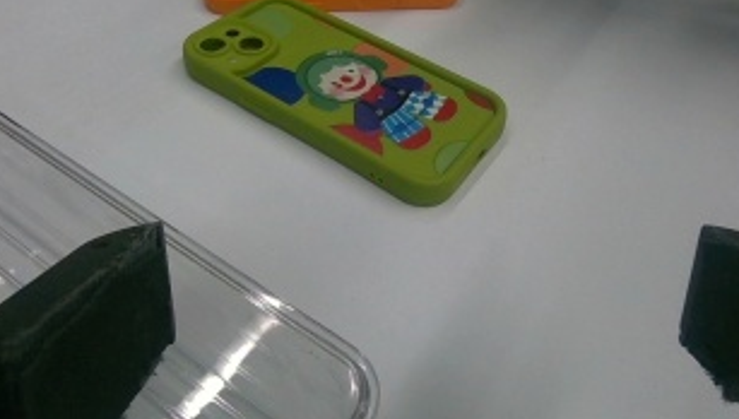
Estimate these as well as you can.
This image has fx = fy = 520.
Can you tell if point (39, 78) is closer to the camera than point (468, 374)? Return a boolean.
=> False
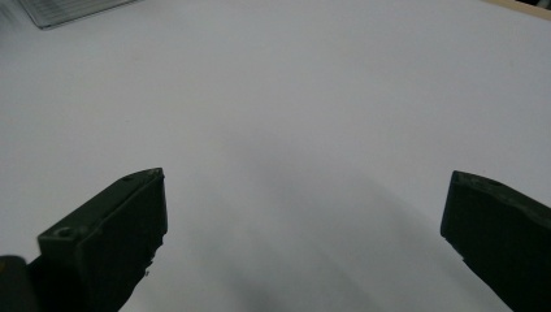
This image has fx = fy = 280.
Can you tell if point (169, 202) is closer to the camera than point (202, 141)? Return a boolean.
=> True
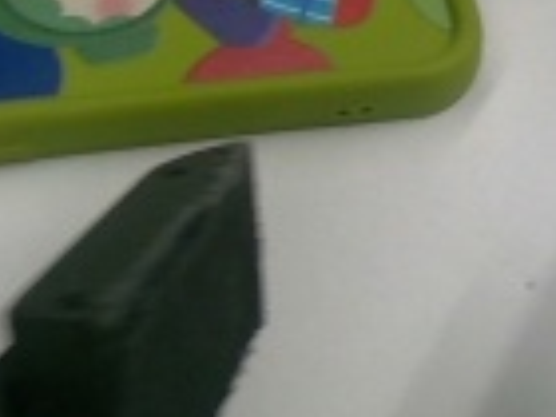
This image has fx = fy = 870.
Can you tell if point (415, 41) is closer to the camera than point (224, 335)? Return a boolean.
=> False
